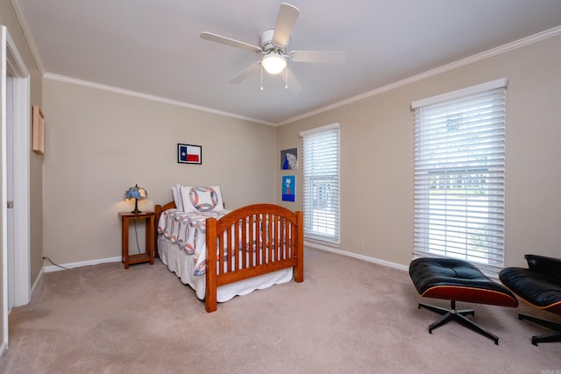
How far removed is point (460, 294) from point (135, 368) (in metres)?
2.02

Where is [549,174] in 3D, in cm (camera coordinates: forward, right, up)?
(214, 234, 11)

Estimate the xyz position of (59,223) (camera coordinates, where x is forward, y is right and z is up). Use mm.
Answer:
(3033, -2732, -454)

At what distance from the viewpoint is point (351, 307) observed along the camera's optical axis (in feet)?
6.96

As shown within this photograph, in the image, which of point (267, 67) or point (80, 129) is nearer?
point (267, 67)

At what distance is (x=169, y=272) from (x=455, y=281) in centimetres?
288

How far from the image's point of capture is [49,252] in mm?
2973

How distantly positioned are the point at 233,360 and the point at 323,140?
3.39 metres

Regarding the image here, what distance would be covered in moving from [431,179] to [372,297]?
1537 mm

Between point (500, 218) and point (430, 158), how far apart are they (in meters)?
0.88

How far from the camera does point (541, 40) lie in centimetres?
217

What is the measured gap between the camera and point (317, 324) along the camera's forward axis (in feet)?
6.10

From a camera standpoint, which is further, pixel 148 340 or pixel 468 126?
pixel 468 126

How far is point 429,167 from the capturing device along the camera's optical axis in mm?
2877

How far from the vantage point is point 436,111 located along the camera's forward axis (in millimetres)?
2814

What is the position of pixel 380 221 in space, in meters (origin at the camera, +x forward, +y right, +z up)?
(3.34, 1.36, -0.46)

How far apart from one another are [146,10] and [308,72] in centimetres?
166

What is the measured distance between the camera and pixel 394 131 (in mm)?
3203

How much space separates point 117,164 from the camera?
3398mm

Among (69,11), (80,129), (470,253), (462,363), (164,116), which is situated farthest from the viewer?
(164,116)

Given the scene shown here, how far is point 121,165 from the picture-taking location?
3430 mm

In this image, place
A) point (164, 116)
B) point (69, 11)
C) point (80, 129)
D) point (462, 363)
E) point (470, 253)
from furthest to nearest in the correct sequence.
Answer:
point (164, 116) → point (80, 129) → point (470, 253) → point (69, 11) → point (462, 363)

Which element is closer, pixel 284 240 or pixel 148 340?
pixel 148 340
